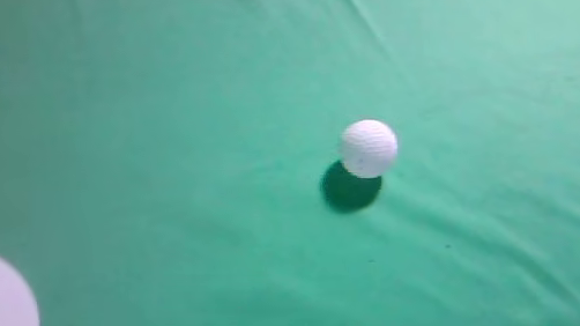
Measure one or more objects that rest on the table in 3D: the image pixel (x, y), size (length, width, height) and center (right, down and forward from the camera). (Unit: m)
white golf ball: [369, 148], [0.037, 0.028, 0.041], [0.052, -0.003, 0.387] m

